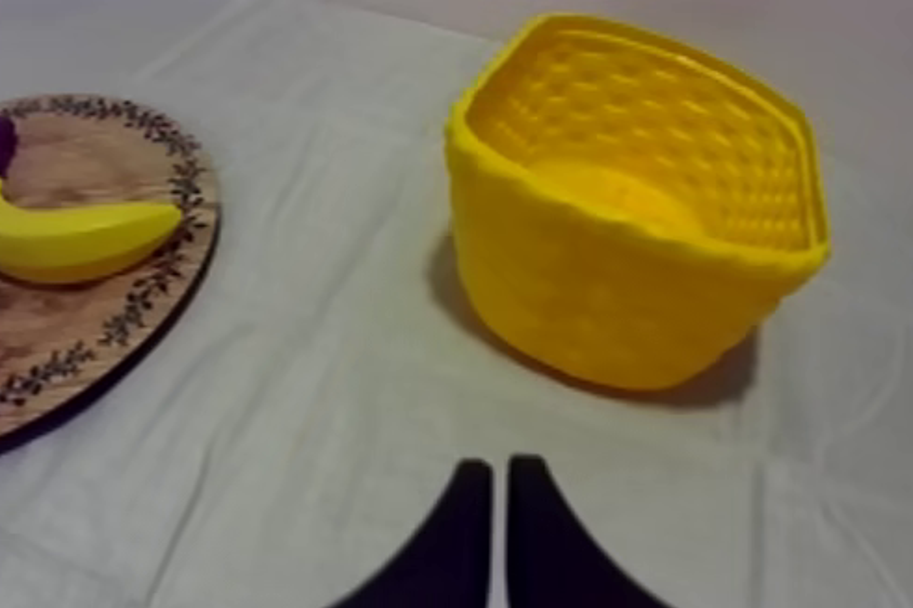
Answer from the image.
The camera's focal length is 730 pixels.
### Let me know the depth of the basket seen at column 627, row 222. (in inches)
The depth is 10.7in.

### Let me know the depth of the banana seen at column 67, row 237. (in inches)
The depth is 11.6in.

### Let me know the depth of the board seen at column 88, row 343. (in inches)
The depth is 11.4in.

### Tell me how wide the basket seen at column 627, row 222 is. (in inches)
Just about 6.5in.

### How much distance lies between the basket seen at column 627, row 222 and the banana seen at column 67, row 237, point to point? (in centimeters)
I'd say 26.1cm.

